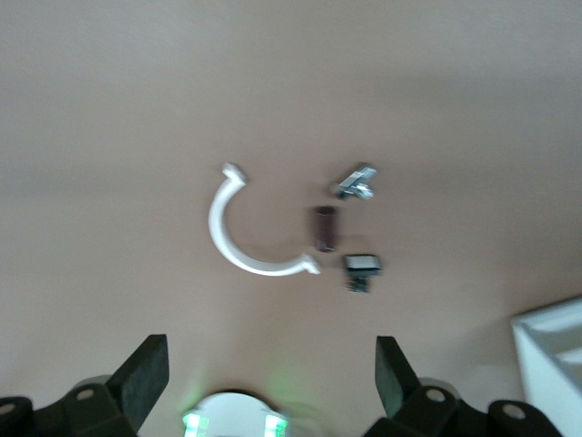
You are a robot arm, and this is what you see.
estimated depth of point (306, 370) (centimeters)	64.5
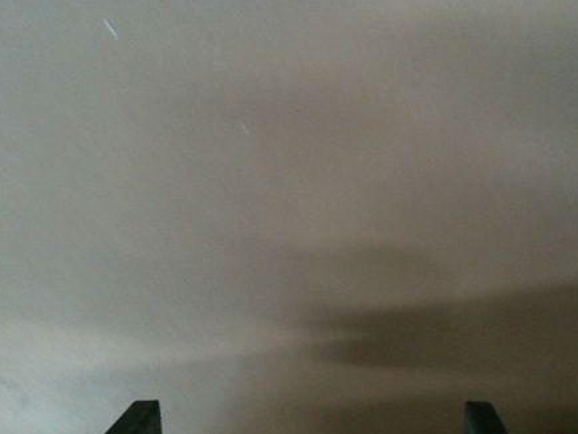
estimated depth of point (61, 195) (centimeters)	18.9
